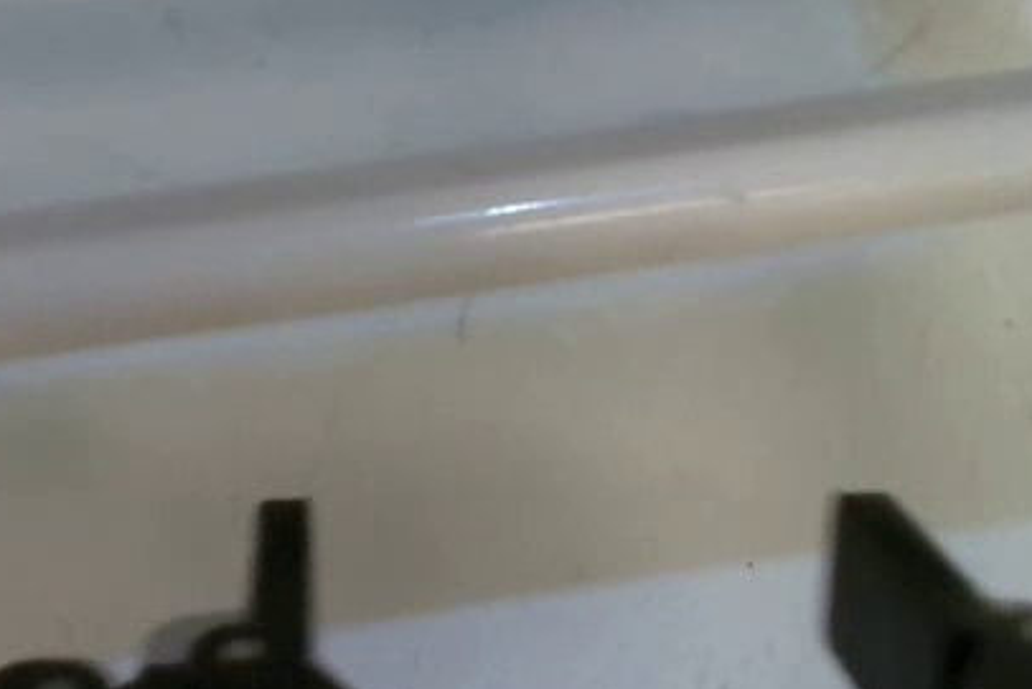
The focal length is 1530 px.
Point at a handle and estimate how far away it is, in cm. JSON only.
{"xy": [245, 268], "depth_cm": 22.6}
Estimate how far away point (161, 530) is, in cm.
29.5
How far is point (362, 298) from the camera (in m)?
0.231
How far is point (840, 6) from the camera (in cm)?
35.9
